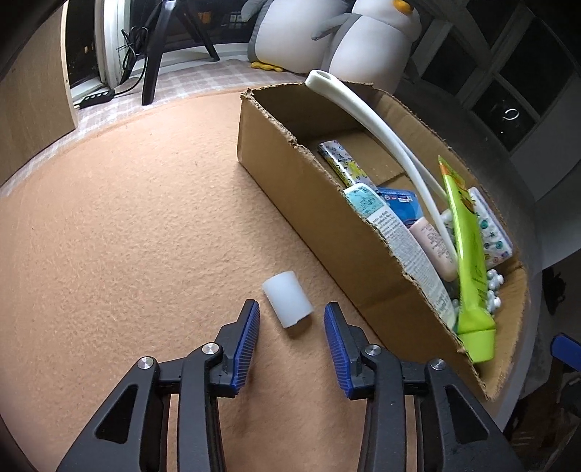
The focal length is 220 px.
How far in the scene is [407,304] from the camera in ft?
0.306

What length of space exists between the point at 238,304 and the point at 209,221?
6.0 cm

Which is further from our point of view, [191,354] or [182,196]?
[182,196]

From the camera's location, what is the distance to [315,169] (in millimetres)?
101

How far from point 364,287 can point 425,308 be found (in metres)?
0.040

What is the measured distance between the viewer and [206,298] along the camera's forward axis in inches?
4.84

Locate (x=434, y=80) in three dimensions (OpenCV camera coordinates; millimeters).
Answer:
(678, -791, 674)

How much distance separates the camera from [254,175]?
16.5cm

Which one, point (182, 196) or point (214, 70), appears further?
point (214, 70)

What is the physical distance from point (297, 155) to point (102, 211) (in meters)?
0.152

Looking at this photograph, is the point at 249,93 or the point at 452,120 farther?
the point at 452,120

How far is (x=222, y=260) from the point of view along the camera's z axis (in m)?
0.135

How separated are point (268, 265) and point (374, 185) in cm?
12.3

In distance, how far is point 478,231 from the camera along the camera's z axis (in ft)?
0.407

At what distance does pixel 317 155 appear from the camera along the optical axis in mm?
190

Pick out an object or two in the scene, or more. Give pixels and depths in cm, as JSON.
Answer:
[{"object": "small white cylinder", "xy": [286, 303], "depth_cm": 12.2}, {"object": "cardboard box", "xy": [326, 207], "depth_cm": 11.0}, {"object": "long white handle", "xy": [370, 120], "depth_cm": 12.8}]

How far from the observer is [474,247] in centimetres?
11.5

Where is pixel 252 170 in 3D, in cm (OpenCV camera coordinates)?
(-3.0, -5.8, 16.1)
